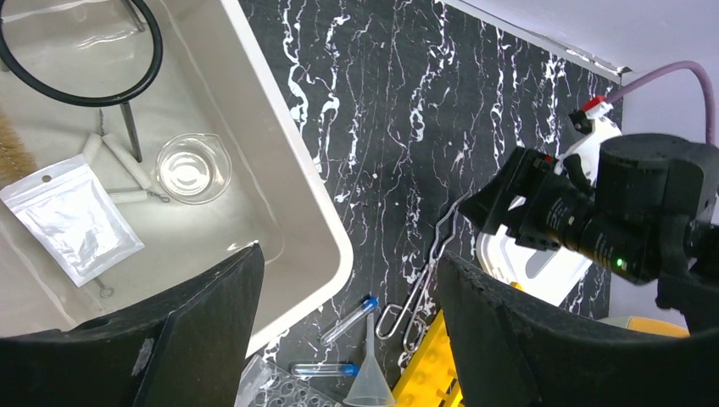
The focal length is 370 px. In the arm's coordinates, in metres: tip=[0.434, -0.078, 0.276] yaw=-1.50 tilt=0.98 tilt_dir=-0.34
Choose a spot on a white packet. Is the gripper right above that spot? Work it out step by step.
White packet: at (58, 201)
Where the gripper would land: (221, 221)
Offset right in the image ≈ -0.130 m
Offset up in the image ≈ 0.020 m
Image right, in the arm's axes = (cos(yaw), sin(yaw)) = (cos(-1.50), sin(-1.50)) = (0.071, -0.997)
Image up, in the arm's axes = (-sin(yaw), cos(yaw)) = (0.997, 0.071)
Move = offset right * image right + offset up * image up = -0.130 * (0.071, -0.997) + 0.020 * (0.997, 0.071) = (0.011, 0.131) m
New position = tip + move = (0.434, -0.078) + (0.011, 0.131) = (0.445, 0.053) m
Length of the move = sqrt(0.011^2 + 0.131^2) = 0.131 m
Lined up (within 0.02 m)? 0.131 >= 0.02, so no
